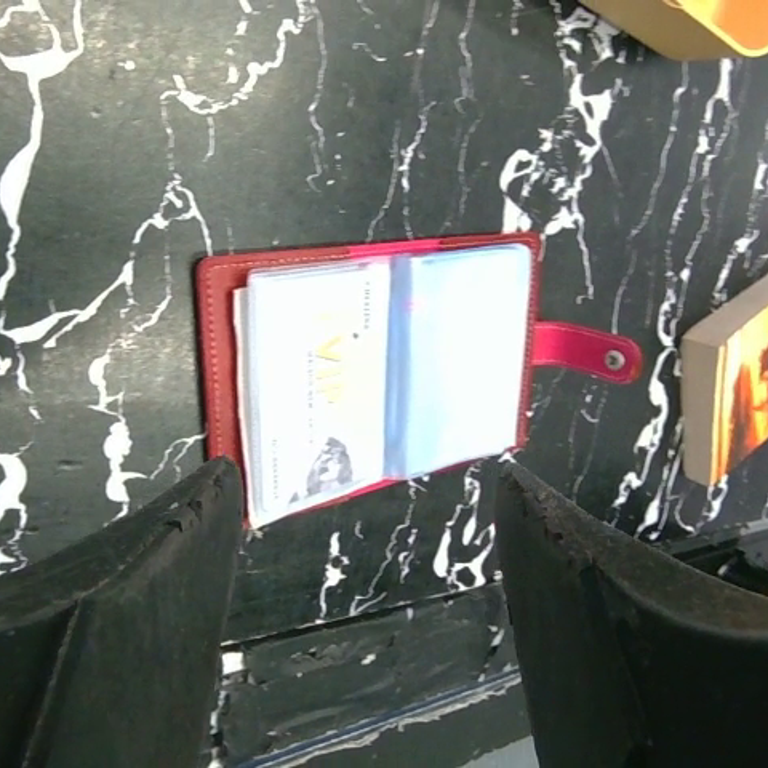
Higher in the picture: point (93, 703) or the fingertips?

In the picture, the fingertips appear higher than point (93, 703).

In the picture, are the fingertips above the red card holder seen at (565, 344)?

No.

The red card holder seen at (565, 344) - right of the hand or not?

Yes.

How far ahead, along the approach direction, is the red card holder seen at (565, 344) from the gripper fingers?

Estimated 14.6 centimetres.

